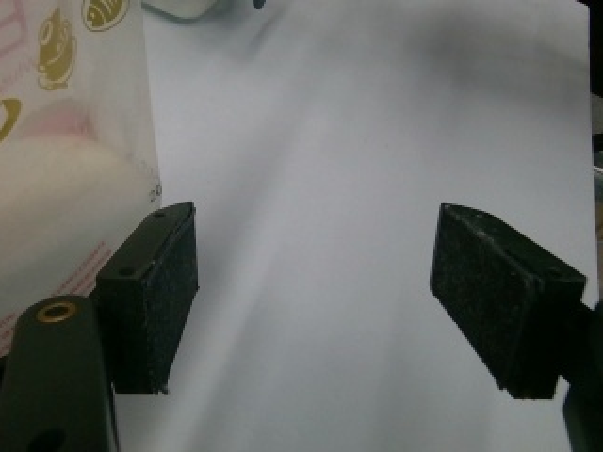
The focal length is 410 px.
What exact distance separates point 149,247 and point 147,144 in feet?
0.18

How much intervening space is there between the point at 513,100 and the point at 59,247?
0.32 m

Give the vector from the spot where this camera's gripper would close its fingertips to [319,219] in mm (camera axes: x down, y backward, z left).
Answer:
(-10, -105, -6)

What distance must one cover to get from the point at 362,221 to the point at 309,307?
60mm

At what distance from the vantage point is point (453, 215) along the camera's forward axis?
0.335 feet

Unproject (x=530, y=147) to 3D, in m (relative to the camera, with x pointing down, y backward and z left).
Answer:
(-0.053, -0.287, -0.155)

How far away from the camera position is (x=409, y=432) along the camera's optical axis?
176mm

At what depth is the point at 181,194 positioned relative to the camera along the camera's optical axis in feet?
0.67

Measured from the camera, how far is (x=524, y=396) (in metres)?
0.08

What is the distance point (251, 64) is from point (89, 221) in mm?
192

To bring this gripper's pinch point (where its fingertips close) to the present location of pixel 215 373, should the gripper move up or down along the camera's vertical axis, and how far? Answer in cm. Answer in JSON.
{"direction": "down", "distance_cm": 5.5}

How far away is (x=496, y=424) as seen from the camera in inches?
7.35

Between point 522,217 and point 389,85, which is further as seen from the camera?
point 389,85

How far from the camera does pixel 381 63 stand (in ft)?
0.97

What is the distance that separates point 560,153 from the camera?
29.2 centimetres

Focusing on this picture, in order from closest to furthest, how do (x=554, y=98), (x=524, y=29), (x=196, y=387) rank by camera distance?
(x=196, y=387) → (x=554, y=98) → (x=524, y=29)

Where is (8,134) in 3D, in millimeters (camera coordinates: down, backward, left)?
(-17, -72, 55)

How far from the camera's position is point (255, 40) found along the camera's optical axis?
0.908 feet

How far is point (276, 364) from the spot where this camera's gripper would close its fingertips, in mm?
83

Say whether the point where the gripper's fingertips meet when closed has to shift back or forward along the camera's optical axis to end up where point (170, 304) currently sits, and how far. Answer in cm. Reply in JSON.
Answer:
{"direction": "back", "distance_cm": 3.1}

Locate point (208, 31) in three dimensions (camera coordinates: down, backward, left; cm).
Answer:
(-13.2, -27.1, 6.3)

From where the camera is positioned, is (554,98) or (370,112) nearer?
(370,112)

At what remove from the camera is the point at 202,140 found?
0.738 ft

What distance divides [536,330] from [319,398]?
0.12 m

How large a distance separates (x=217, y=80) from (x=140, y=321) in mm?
213

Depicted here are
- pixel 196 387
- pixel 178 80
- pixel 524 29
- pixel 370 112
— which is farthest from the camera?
pixel 524 29

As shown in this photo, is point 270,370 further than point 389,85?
No
